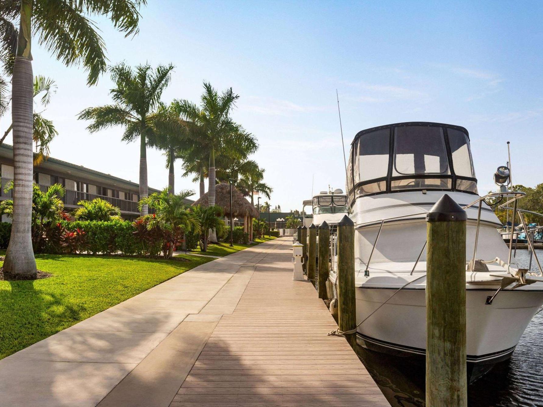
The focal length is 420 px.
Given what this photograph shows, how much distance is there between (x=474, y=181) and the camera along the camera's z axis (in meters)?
8.20

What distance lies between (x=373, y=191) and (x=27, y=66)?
32.7 feet

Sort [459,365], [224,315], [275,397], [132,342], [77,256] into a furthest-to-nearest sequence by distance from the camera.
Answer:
[77,256], [224,315], [132,342], [275,397], [459,365]

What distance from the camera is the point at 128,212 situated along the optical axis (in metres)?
39.8

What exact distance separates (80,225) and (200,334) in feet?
47.2

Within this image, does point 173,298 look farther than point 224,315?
Yes

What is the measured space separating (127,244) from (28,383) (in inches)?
582

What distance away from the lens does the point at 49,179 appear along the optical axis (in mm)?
30019

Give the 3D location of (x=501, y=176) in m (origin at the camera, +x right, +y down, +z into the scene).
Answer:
(3.95, -0.47, 7.27)

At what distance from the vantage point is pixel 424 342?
5.92 m

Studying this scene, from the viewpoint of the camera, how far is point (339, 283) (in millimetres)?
6828

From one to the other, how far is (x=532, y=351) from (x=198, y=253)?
18.4 metres

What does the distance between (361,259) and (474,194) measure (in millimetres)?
2624

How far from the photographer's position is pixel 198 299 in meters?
9.72

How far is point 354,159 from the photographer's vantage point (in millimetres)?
9049

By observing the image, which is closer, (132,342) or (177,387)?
(177,387)

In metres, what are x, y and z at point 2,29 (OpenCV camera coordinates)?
(-10.10, -6.54, 15.62)

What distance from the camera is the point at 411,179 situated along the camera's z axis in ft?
25.8

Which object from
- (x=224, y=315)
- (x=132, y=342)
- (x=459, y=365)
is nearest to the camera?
(x=459, y=365)

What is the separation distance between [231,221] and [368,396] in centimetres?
2927

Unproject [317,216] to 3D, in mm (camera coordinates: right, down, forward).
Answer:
(2103, 619, 19312)

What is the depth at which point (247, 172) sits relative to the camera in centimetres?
4359
